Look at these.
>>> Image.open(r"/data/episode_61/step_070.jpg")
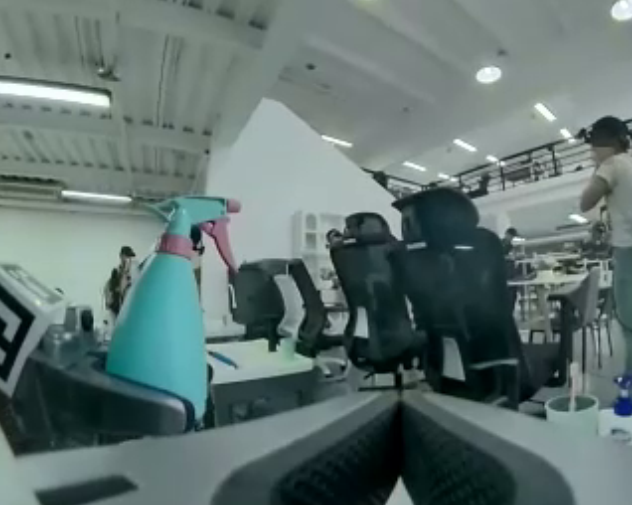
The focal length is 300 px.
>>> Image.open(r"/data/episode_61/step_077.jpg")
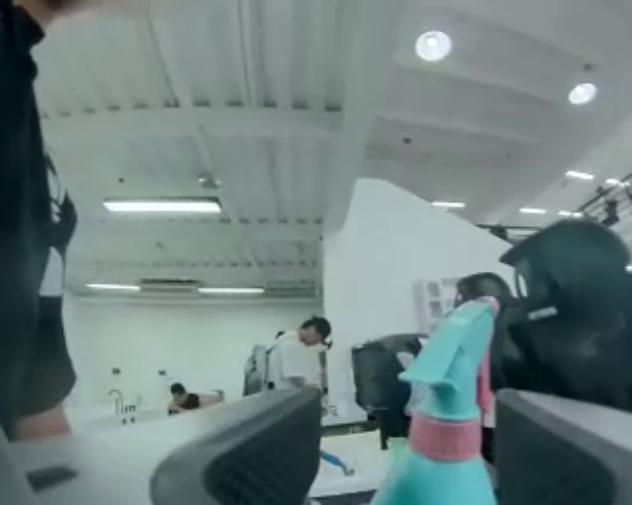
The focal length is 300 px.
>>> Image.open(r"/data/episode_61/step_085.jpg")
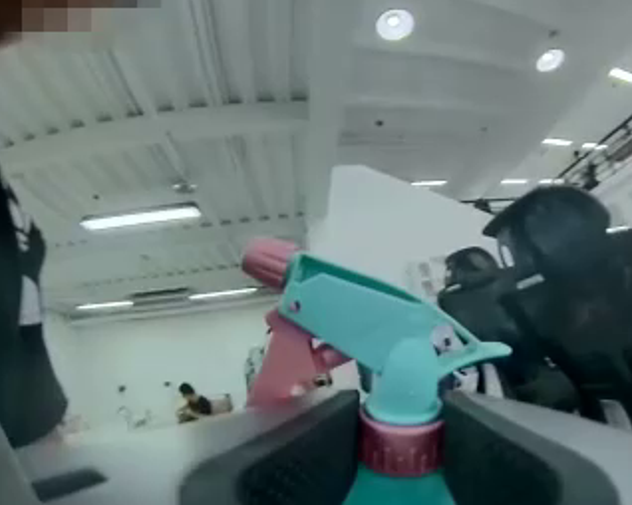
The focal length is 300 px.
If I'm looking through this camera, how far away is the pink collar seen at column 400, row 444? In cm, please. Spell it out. Nine centimetres
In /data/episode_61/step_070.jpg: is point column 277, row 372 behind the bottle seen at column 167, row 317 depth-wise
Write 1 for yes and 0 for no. 1
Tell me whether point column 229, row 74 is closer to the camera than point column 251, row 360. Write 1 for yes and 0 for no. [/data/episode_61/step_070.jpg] 0
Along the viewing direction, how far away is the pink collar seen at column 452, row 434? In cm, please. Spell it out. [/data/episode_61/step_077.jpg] Ten centimetres
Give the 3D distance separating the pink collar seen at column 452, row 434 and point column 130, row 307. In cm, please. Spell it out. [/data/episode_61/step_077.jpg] Six hundred seventy-five centimetres
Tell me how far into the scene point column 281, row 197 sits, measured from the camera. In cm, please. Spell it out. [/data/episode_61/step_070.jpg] Four hundred six centimetres
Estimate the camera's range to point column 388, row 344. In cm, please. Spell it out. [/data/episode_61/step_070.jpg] One hundred forty-three centimetres
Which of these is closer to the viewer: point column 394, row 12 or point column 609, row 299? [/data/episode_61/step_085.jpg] Point column 609, row 299
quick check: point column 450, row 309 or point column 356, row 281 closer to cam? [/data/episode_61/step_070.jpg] Point column 450, row 309
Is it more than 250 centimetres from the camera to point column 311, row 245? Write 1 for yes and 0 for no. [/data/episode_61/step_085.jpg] 1
